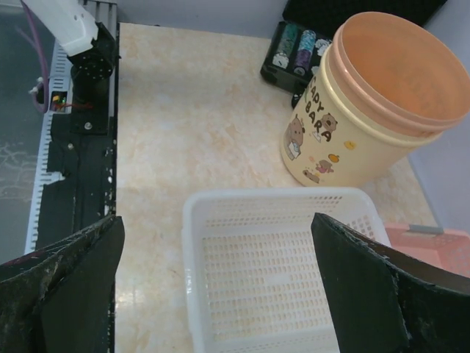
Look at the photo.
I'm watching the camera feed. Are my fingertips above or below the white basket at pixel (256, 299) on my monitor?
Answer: Above
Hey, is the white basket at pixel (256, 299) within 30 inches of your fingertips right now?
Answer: Yes
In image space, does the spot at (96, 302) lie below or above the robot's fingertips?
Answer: Below
